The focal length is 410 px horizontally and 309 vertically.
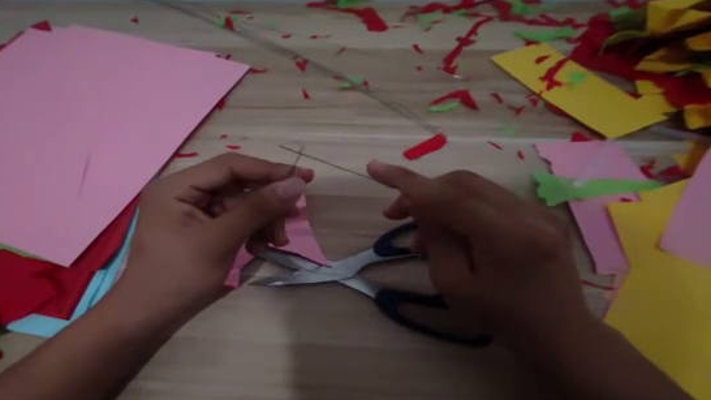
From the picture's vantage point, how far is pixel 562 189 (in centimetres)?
35.3

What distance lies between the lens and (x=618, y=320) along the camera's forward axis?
0.305 metres

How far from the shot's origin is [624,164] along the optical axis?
0.382m

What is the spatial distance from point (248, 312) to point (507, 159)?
26.3cm

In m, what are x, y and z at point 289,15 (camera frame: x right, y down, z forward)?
(-0.074, -0.252, 0.445)

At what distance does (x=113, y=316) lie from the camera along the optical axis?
16.6cm

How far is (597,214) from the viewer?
13.74 inches

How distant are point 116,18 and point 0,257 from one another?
0.357 m

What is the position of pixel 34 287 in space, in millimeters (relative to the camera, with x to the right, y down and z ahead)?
(-219, 79, 232)

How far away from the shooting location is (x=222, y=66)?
15.36 inches

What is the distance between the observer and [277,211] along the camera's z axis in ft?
0.639

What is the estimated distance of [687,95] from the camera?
0.425 metres

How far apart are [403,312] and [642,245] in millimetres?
189

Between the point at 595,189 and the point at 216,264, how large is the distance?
30.0 cm

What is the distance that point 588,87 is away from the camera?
0.433m

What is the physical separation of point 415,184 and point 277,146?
7.17 inches

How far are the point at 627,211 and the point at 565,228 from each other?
173 mm

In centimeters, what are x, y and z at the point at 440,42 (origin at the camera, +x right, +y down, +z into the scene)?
(7.4, -20.1, 45.1)
